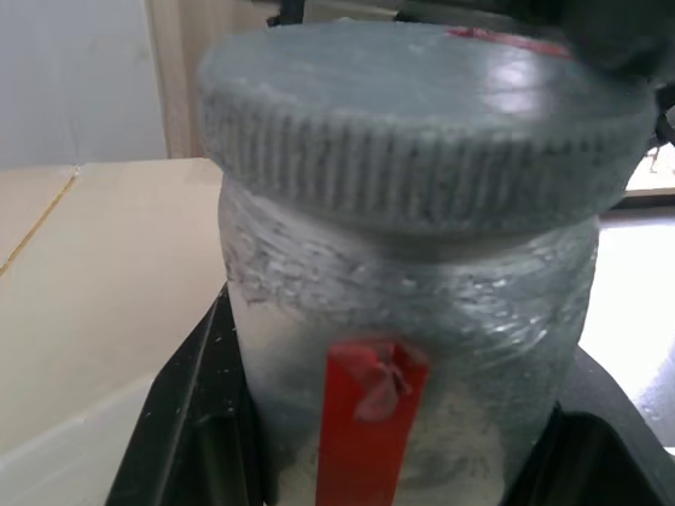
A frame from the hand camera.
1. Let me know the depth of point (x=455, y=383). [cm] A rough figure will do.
6 centimeters
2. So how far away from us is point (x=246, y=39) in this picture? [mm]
65 millimeters
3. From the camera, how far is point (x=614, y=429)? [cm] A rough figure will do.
6 centimeters
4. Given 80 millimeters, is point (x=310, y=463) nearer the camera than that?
Yep
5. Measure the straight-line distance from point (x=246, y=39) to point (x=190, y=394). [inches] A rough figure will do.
2 inches
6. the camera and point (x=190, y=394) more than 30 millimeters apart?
Yep
